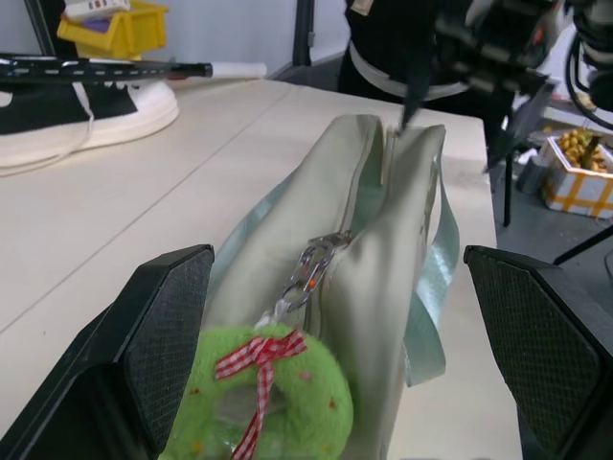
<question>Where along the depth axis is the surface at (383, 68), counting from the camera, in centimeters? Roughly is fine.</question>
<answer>79 centimeters.</answer>
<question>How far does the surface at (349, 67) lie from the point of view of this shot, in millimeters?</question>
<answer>It's roughly 841 millimeters from the lens.</answer>
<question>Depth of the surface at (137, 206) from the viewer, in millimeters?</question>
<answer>Close to 413 millimeters.</answer>
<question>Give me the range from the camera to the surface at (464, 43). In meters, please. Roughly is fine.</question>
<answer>0.25 meters or so.</answer>
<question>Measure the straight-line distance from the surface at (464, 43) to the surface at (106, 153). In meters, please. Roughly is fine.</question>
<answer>Around 0.45 meters, point to point.</answer>
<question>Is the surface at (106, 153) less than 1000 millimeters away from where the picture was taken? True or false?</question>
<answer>True.</answer>
